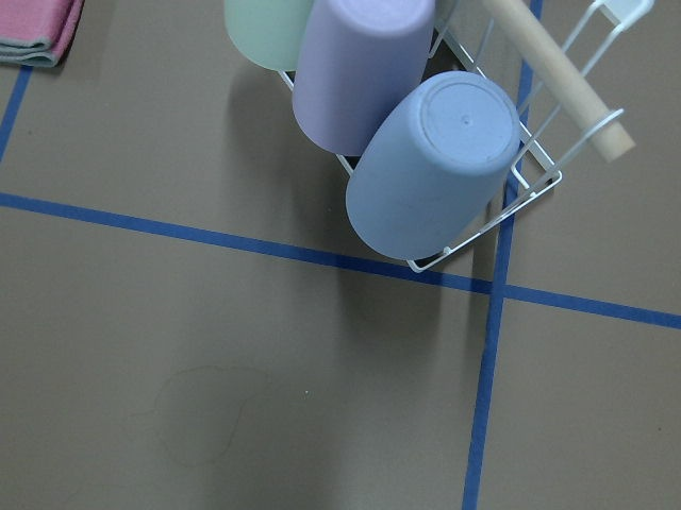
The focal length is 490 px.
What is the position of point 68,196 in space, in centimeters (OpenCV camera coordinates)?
(-21.0, -4.4, 37.9)

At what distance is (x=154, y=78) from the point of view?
397 mm

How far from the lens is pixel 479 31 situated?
1.322 feet

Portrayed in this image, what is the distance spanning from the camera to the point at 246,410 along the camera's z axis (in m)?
0.35

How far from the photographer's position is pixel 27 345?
14.11 inches

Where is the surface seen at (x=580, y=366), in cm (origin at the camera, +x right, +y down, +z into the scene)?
(17.4, 8.2, 35.6)

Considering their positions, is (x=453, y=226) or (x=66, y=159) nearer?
(x=453, y=226)

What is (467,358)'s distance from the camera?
14.06 inches

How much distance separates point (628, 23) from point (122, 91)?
0.35 metres

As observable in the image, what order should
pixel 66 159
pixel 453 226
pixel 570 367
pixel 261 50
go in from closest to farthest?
pixel 453 226 < pixel 261 50 < pixel 570 367 < pixel 66 159

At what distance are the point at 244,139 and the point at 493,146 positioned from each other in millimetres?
222

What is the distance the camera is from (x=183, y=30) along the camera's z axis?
405mm

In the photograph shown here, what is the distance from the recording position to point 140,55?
0.40 meters

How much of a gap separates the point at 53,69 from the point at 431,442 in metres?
0.41

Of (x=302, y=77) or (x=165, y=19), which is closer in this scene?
(x=302, y=77)

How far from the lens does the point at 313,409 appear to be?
351 millimetres

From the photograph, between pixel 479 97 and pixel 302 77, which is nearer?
pixel 479 97

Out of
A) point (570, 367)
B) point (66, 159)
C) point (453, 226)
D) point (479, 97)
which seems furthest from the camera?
point (66, 159)

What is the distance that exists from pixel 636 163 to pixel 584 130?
215 mm

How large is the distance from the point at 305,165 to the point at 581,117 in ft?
0.71

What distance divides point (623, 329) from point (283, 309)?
0.822ft

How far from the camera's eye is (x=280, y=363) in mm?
357

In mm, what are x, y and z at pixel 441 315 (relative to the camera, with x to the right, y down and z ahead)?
(74, 46, 363)
